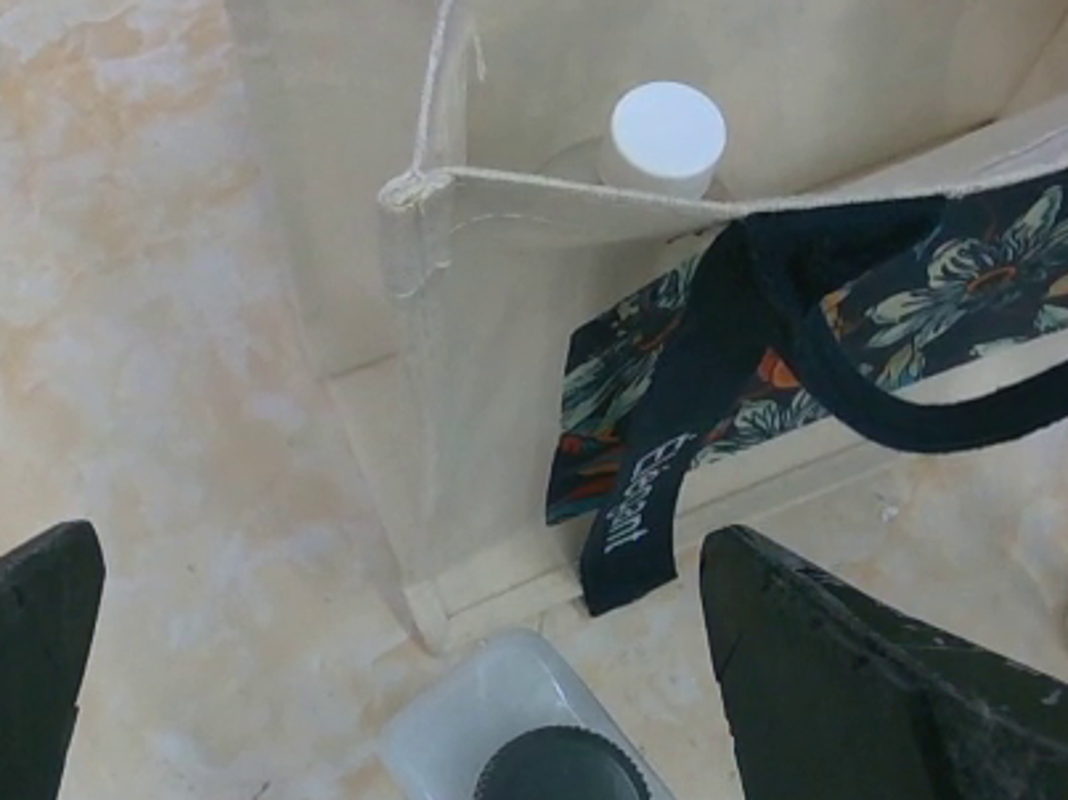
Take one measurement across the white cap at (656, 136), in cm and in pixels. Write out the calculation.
Real span ~ 2.9 cm
Opposite edges: (611, 129), (724, 147)
Span in the image = sqrt((724 - 611)**2 + (147 - 129)**2) = 114 px
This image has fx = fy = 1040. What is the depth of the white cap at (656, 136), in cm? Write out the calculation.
Depth = focal length * real span / span in the image = 1040 * 2.9 / 114 = 26.5 cm
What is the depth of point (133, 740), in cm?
37.7
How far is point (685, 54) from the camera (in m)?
0.377
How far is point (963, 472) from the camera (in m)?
0.406
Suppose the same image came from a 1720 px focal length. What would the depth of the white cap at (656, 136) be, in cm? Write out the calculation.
Depth = focal length * real span / span in the image = 1720 * 2.9 / 114 = 43.8 cm
